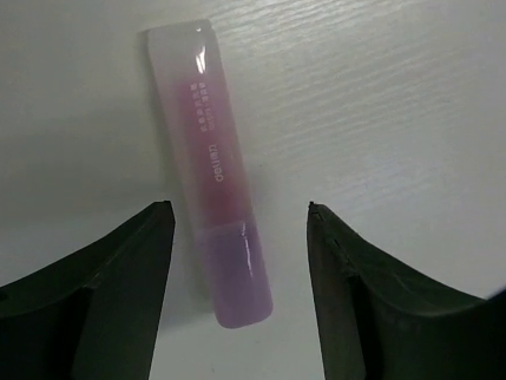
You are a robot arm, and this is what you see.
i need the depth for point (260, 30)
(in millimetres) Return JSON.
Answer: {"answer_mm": 164}
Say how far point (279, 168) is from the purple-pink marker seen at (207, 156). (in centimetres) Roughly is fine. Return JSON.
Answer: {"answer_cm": 3}
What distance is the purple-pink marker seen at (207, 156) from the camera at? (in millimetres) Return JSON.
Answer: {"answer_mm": 169}
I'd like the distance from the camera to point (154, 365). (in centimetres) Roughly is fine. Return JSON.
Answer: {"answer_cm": 20}
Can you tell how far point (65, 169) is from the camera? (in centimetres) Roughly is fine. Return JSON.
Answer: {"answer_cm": 17}
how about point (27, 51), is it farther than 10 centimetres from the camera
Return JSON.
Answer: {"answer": true}
